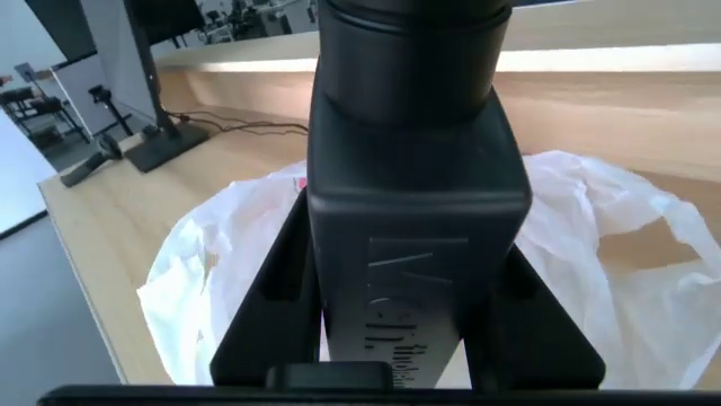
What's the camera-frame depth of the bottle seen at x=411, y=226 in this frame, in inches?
2.3 in
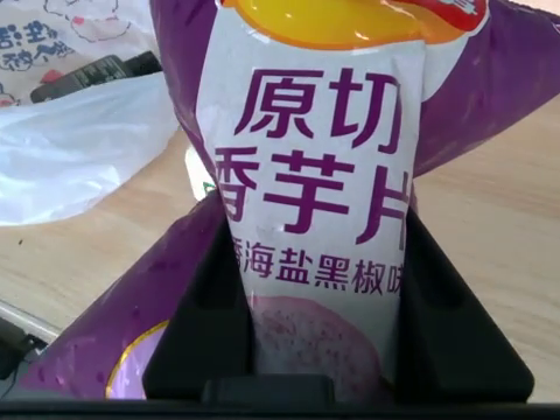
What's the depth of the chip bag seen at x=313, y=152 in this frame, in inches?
2.9 in
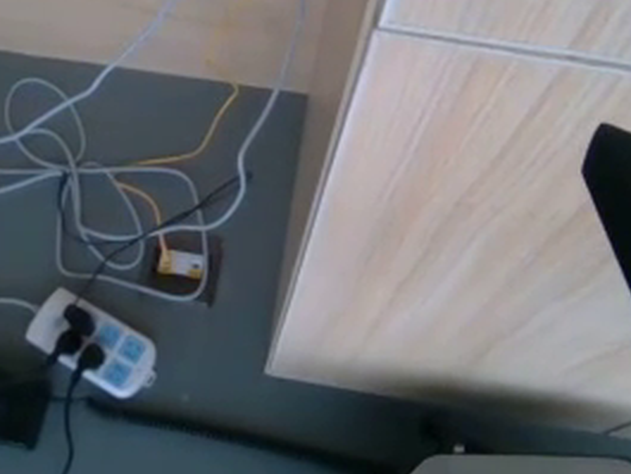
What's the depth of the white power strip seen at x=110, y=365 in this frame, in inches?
39.5 in
